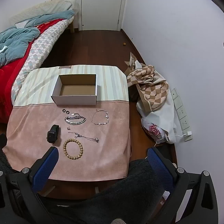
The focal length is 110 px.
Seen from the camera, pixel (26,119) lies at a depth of 36.2 cm.
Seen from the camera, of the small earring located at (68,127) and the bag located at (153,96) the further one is the bag.
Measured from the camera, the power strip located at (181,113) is 72.6 cm away.
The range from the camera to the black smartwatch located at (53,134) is 31.7 cm.
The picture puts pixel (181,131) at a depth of 71.7 cm.
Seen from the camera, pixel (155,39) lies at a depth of 90.8 cm.
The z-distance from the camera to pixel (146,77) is 82.1 cm.
